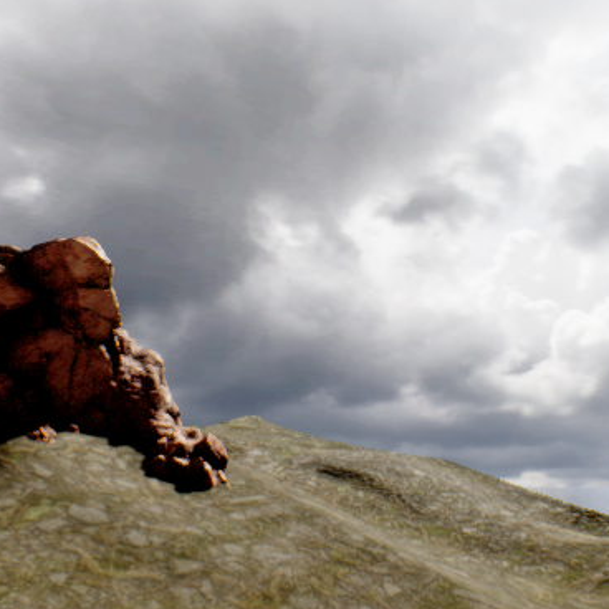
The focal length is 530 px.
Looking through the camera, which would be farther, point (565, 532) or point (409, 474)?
point (409, 474)

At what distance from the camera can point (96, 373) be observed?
2529 centimetres

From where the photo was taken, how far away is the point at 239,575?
56.3 feet

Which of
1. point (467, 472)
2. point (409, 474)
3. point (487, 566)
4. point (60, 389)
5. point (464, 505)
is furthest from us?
point (467, 472)

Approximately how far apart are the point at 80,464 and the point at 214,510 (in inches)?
198

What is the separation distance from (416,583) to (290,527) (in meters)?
4.85

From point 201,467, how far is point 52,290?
1008 cm

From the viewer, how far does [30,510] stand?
17.5 metres

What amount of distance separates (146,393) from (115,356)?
220 centimetres

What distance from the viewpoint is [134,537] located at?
1759cm

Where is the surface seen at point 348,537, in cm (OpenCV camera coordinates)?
(188, 821, 2084)

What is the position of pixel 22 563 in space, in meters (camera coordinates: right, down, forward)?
(-6.47, 5.96, 15.25)

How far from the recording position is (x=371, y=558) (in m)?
19.6

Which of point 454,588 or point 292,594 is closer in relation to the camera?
point 292,594

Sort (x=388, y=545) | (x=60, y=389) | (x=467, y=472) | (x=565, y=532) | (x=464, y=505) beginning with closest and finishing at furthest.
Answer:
(x=388, y=545) < (x=60, y=389) < (x=565, y=532) < (x=464, y=505) < (x=467, y=472)

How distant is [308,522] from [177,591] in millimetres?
6743

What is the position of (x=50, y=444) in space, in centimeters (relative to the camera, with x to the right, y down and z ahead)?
(-872, 470, 2187)

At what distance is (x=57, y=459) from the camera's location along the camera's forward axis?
69.4 ft

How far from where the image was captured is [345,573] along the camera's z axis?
60.1ft

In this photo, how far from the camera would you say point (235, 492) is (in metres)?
22.9

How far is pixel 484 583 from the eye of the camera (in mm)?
23747

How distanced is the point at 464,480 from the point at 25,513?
45.8 metres

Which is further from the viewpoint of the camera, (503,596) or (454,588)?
(503,596)
